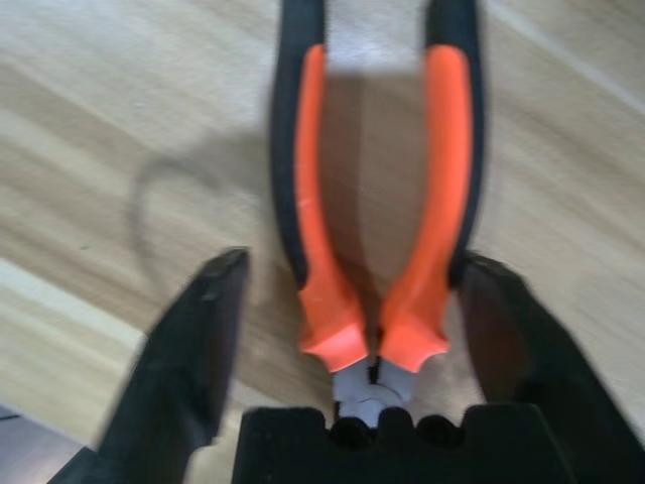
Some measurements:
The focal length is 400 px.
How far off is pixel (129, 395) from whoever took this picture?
From the viewpoint of this photo, pixel (129, 395) is 6.9 cm away.

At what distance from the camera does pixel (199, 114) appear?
The depth of pixel (199, 114) is 11.5 cm.

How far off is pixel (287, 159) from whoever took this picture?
The estimated depth of pixel (287, 159) from the camera is 10.3 cm.

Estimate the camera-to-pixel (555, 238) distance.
The distance from the camera to pixel (555, 238) is 11.7 cm.

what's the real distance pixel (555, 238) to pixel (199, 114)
The distance separating pixel (555, 238) and pixel (199, 114) is roughly 11.0 cm.

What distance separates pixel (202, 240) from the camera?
Pixel (202, 240) lies at roughly 12.3 cm from the camera.

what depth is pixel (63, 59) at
The distance from the camera to pixel (63, 59) is 11.4 cm.

